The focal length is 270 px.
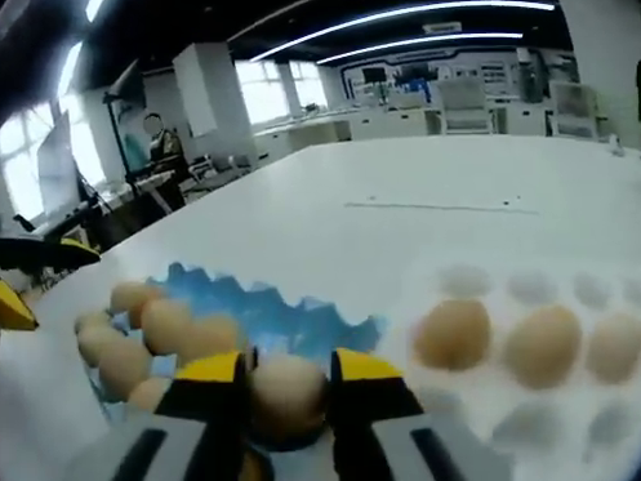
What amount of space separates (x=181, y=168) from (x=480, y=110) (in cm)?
276.3

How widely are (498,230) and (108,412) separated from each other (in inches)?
14.65

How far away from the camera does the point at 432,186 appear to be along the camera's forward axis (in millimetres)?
412

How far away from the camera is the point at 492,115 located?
1.839m

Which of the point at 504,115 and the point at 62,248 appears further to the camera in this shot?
the point at 504,115

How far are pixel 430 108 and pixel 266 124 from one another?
4093mm

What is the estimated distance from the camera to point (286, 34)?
414.7 centimetres

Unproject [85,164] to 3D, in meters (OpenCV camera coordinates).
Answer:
(-3.603, -1.158, 2.900)

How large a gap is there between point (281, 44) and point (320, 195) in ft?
18.560

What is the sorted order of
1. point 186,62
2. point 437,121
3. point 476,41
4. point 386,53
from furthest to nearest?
point 386,53, point 476,41, point 186,62, point 437,121

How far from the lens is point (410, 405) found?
0.065 m

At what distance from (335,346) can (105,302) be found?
0.319 m

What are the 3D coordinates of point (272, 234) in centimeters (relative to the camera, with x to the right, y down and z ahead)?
(-6.6, -0.9, 36.9)

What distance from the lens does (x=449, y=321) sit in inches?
4.66

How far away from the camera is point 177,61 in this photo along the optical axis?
11.047 feet

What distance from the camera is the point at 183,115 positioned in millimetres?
4147

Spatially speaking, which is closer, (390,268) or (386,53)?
(390,268)

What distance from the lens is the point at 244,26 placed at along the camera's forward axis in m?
3.298

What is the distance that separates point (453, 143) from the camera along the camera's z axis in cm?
68.9

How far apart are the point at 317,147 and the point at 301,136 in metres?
2.265

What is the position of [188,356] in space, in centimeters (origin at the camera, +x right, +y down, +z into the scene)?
(-7.1, 6.6, 12.8)

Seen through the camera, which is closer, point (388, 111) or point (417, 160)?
point (417, 160)

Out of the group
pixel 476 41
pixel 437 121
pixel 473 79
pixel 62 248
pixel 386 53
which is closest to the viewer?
pixel 62 248
